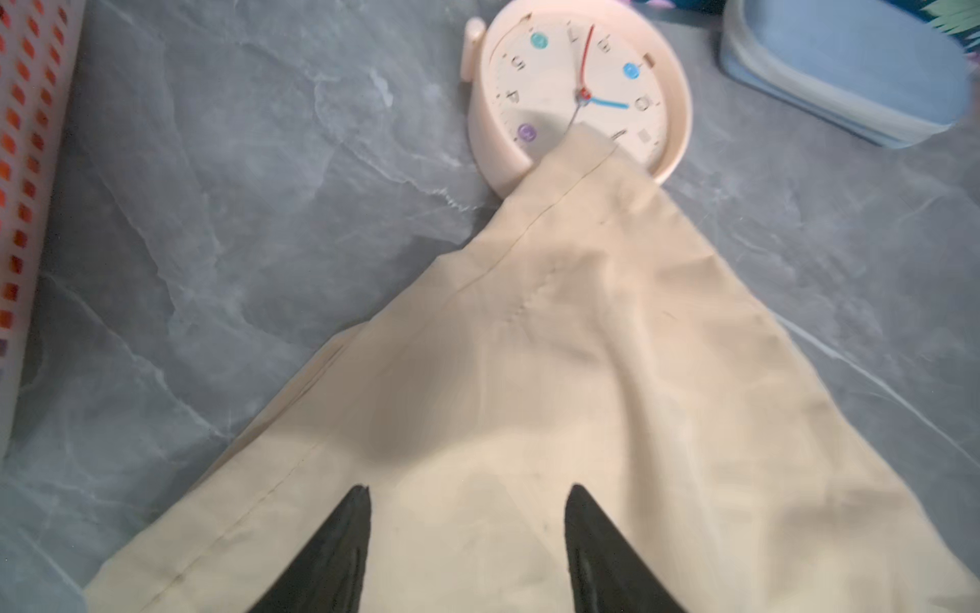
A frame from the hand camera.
### How far off are the gripper fingertips from the clock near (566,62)?
a) 0.218 meters b) 0.423 meters
a) 0.218 meters

### How far off are the gripper fingertips from the blue case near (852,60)?
a) 0.804 meters b) 0.369 meters c) 1.752 meters d) 0.169 meters
b) 0.369 meters

